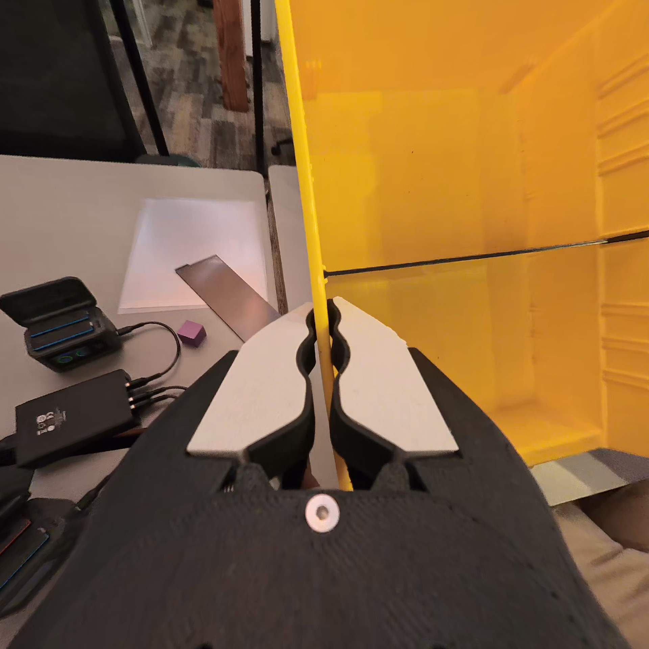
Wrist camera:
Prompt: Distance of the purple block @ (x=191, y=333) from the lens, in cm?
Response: 37.1 centimetres

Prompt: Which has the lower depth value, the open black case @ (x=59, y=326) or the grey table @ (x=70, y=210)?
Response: the open black case

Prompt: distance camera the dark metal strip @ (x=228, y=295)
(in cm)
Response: 44.5 centimetres

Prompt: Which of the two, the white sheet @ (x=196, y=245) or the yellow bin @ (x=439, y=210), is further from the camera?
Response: the white sheet

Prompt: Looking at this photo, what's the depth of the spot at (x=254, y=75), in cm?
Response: 157.5 centimetres

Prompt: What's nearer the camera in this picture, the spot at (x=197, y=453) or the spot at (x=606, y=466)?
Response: the spot at (x=197, y=453)

